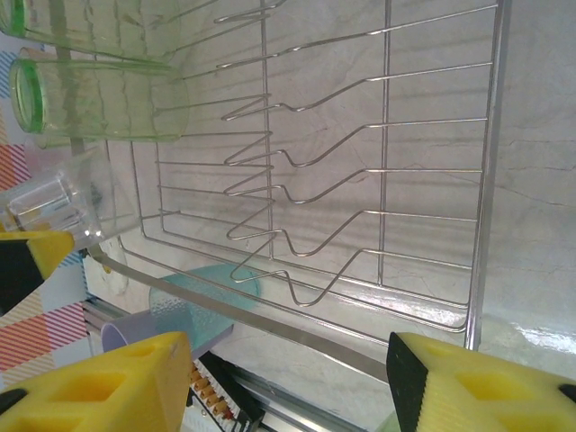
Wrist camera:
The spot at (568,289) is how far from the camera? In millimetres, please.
213
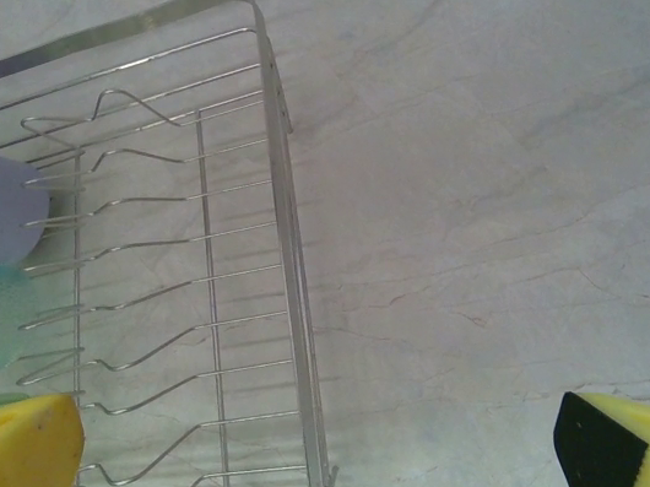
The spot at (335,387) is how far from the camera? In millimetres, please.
309
